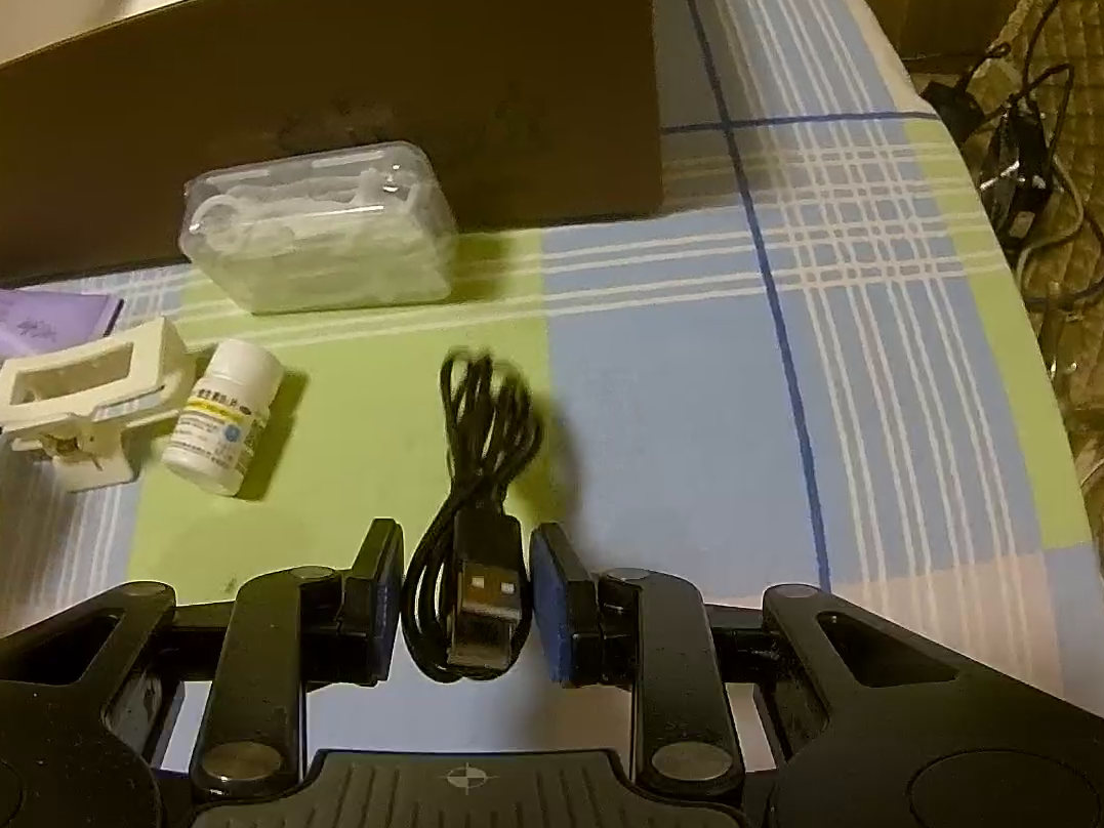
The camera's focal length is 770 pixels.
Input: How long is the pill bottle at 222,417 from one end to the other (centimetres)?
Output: 5.1 centimetres
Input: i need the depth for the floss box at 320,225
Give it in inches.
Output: 9.4 inches
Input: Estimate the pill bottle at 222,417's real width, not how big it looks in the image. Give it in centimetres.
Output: 2.7 centimetres
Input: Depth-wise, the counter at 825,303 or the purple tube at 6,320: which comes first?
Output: the counter
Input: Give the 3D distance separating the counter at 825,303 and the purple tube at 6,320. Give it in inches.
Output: 12.9 inches
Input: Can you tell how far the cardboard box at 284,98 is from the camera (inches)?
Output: 8.7 inches
